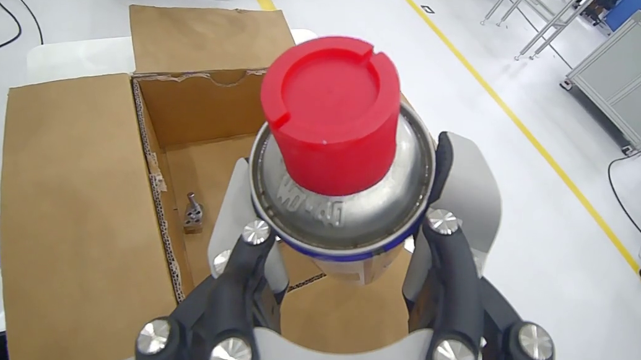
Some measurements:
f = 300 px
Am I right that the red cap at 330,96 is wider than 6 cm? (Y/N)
N.

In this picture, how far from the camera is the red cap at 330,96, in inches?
3.0 in.

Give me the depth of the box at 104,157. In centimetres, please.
28.6 cm.

